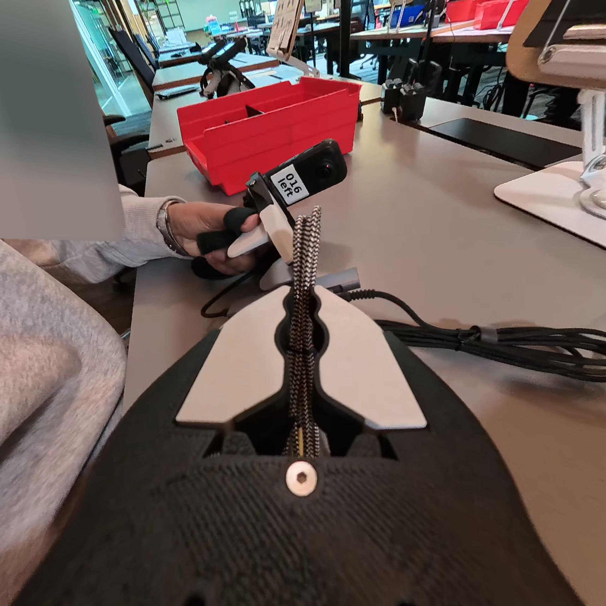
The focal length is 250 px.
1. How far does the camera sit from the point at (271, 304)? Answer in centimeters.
11.0 centimeters
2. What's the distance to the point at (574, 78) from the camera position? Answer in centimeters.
23.6 centimeters
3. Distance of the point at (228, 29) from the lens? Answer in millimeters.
4692 millimeters
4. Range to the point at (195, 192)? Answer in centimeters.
47.7 centimeters
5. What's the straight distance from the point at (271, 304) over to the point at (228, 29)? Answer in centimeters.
694.7 centimeters
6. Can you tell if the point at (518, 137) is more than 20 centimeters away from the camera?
yes
